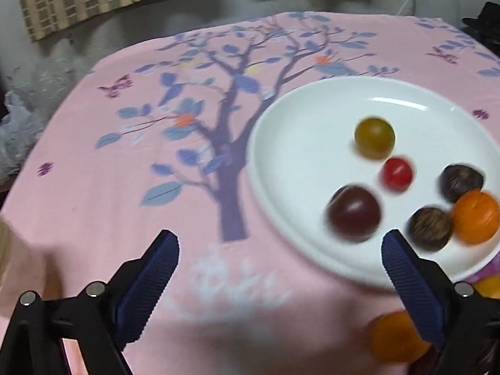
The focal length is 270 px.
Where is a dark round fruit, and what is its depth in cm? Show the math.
Pixel: (352, 207)
Opposite edges: (339, 235), (368, 191)
Span in the image = √((368 - 339)² + (235 - 191)²) = 53 px
Physical span ≈ 3.6 cm
Depth = focal length · physical span / span in the image = 270 · 3.6 / 53 = 18.3 cm
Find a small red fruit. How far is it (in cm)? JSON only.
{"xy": [396, 171], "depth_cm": 21.1}
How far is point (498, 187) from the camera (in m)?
0.20
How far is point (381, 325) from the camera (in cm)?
13.3
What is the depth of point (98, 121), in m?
0.33
